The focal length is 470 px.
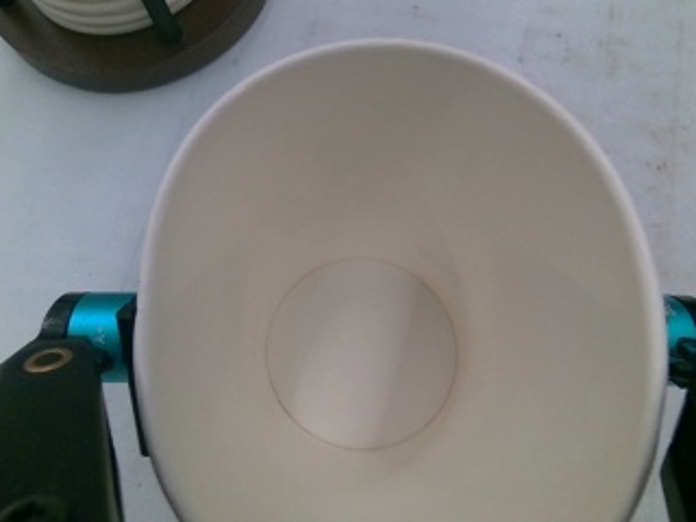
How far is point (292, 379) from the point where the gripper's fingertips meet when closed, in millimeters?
28

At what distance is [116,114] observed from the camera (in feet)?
0.52

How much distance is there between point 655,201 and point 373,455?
11.7 centimetres

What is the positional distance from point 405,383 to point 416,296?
0.02 meters

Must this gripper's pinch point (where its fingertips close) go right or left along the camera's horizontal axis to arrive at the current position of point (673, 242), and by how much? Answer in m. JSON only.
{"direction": "right", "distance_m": 0.094}

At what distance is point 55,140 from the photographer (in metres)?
0.16

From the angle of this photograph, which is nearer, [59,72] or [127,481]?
[127,481]

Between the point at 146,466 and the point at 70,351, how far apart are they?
0.07 meters

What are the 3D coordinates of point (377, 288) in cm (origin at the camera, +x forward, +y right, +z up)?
(12.5, 0.8, -0.7)

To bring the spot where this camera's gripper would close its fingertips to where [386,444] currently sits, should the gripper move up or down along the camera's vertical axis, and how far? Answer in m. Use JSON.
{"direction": "down", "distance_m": 0.035}

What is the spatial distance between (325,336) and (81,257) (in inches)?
3.36

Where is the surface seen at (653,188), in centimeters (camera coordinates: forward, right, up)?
(15.1, 9.5, 2.3)

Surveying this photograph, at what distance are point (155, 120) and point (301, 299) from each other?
0.284 ft

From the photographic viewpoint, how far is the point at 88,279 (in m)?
0.14

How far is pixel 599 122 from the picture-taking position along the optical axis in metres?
0.16

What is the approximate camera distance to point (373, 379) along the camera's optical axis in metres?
0.12

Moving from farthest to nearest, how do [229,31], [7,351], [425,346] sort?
[229,31]
[7,351]
[425,346]

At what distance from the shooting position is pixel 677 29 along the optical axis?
16.7cm

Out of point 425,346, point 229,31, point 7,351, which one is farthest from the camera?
point 229,31

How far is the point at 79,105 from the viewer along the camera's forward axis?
16.0 cm

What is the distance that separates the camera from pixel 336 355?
0.390 feet

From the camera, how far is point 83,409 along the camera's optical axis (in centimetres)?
5.9

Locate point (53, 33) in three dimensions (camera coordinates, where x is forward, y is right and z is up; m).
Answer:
(0.153, -0.099, 0.077)

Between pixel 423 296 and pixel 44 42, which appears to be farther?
pixel 44 42

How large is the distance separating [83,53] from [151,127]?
32 mm

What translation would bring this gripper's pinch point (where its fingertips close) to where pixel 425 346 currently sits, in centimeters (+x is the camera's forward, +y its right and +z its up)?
(0.4, 1.5, -1.4)

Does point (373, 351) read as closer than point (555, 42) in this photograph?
Yes
